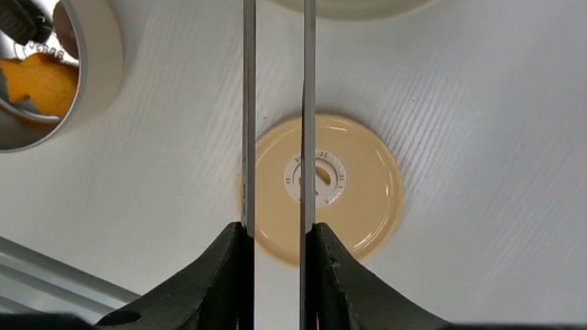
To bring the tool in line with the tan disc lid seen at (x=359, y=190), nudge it right.
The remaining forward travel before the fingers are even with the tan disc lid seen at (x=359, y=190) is 0.105 meters.
